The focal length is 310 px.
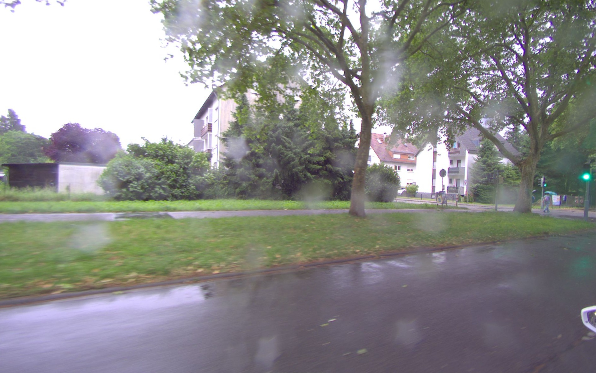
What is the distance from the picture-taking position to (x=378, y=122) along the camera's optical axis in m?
16.2

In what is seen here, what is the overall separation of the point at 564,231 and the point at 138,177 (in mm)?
22889

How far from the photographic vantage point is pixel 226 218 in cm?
1017

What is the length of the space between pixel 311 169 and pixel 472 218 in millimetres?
16786

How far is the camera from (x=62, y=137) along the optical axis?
4165 cm

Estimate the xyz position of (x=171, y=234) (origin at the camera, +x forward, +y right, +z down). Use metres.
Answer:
(7.41, -3.12, 1.07)

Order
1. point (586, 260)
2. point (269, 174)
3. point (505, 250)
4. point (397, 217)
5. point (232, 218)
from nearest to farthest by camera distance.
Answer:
point (586, 260)
point (505, 250)
point (232, 218)
point (397, 217)
point (269, 174)

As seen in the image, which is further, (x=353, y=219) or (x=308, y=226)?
(x=353, y=219)

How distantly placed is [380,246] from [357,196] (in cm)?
481

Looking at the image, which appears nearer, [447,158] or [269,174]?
[269,174]

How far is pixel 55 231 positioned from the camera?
713 centimetres

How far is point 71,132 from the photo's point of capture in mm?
41992

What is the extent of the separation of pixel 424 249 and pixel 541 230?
7.23m

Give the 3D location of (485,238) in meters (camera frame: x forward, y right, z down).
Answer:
(9.55, 5.79, 1.48)

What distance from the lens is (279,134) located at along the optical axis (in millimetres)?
26998

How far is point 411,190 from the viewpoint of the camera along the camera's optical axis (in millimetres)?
50706

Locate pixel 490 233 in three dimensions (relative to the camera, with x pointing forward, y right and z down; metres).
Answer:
(10.10, 6.31, 1.42)

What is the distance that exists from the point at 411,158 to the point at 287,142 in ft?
152

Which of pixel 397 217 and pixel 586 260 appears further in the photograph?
pixel 397 217

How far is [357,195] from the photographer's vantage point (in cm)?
1204

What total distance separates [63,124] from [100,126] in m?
6.64

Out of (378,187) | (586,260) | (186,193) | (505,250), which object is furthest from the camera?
(378,187)

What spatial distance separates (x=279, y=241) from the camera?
7406 mm
